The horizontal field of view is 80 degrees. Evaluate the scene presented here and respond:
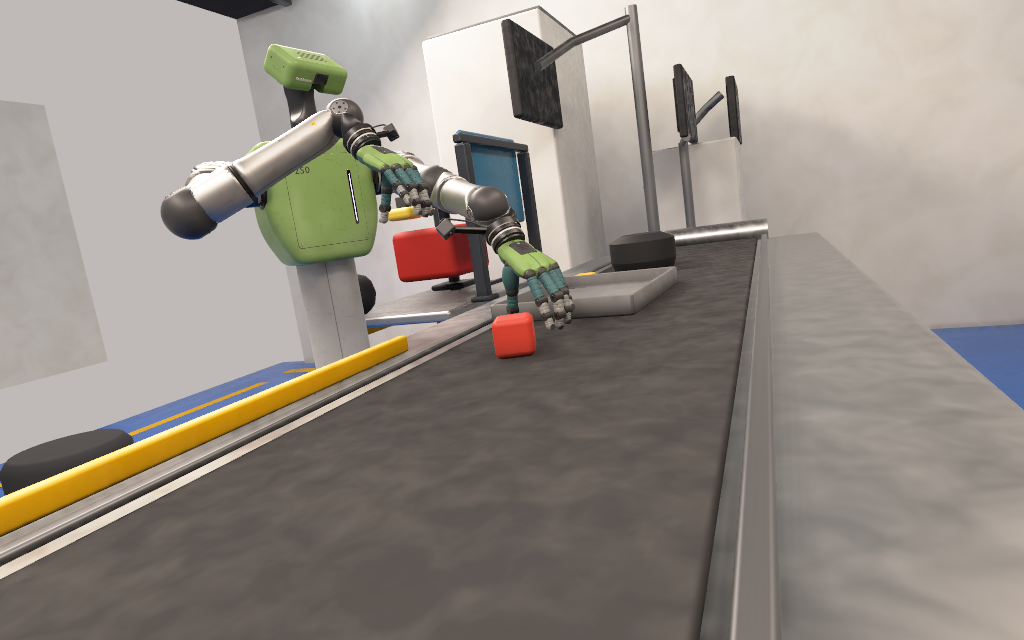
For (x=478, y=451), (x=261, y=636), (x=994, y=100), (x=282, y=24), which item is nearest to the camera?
(x=261, y=636)

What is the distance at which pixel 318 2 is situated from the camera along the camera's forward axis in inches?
205.84

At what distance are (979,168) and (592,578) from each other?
14.942 feet

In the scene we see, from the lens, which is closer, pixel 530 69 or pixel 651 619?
pixel 651 619

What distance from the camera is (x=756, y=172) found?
4.22 m

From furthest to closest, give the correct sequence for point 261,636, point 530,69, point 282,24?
point 282,24, point 530,69, point 261,636

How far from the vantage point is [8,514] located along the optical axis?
0.54 m

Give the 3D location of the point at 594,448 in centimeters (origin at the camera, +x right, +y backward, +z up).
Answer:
(7.0, -52.1, -10.9)

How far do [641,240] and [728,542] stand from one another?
1509mm

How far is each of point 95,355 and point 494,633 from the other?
32.025ft

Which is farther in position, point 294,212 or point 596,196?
point 596,196

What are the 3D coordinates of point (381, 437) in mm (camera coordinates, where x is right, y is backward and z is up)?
(-134, -632, -121)

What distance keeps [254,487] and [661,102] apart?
4.37m

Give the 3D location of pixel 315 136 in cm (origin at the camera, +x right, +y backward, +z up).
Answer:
(-36.1, -113.2, 33.7)

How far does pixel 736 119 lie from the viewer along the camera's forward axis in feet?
11.64

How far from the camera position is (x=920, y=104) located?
3806 mm

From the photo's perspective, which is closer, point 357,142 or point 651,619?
point 651,619

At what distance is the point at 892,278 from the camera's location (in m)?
4.04

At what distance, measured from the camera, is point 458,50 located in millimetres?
3437

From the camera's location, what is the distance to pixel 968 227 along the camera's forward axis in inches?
151.06

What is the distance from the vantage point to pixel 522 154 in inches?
112.91

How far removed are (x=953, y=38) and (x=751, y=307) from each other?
148.80 inches

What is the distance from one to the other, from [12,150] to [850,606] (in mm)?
9849
